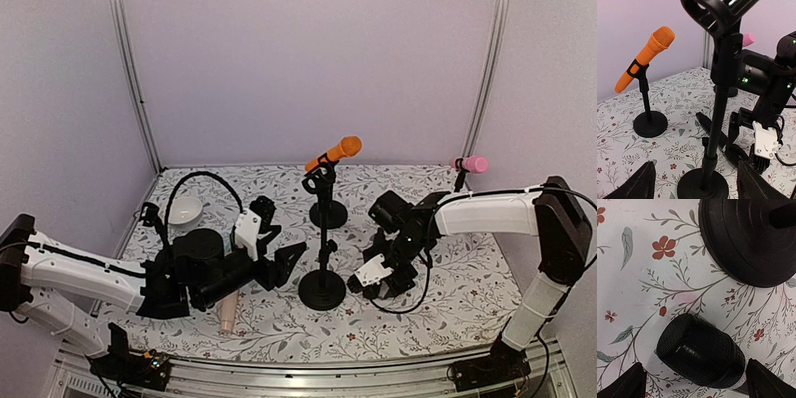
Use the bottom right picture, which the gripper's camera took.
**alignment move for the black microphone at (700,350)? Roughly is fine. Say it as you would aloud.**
Right by two millimetres and up by twenty-seven millimetres.

